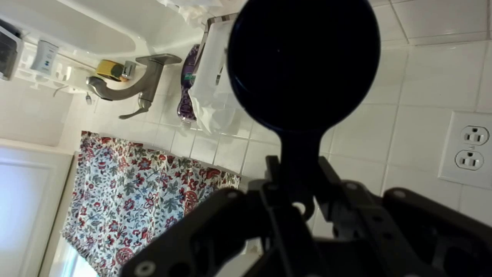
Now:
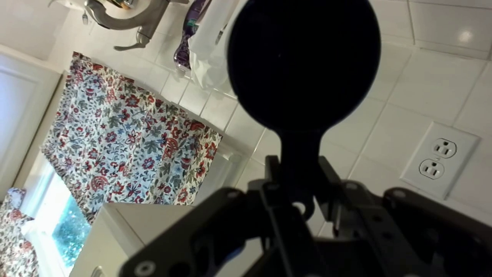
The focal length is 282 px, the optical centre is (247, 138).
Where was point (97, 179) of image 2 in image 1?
[121, 252]
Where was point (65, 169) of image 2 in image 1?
[88, 248]
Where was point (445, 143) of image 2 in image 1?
[474, 129]
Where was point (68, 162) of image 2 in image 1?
[90, 241]
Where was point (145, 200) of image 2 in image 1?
hidden
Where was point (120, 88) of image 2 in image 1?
[130, 154]
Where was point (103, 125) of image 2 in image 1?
[119, 195]
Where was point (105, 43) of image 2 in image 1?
[110, 117]
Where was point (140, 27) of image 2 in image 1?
[140, 93]
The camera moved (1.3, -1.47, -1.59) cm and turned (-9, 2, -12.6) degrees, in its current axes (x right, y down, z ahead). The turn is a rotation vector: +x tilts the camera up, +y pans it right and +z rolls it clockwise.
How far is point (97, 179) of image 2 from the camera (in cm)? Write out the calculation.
In image 1: (121, 252)
Lens distortion: small
Corrected for the turn = (121, 252) rotated by (9, -2, 12.6) degrees = (98, 175)
Disparity in y = 175 - 179 = -4 px, too small to triangulate
Depth ≈ 95.0 cm
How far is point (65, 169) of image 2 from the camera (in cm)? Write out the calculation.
In image 1: (88, 248)
Lens distortion: small
Corrected for the turn = (88, 248) rotated by (9, -2, 12.6) degrees = (66, 165)
Disparity in y = 165 - 169 = -4 px, too small to triangulate
Depth ≈ 112.7 cm
